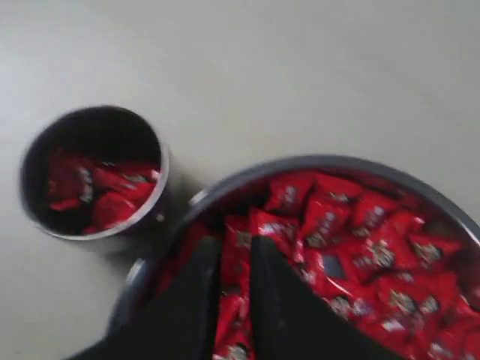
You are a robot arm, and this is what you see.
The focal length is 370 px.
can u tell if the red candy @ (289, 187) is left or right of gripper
right
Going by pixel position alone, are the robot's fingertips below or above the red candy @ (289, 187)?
below
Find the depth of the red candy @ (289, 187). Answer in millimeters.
~223 mm
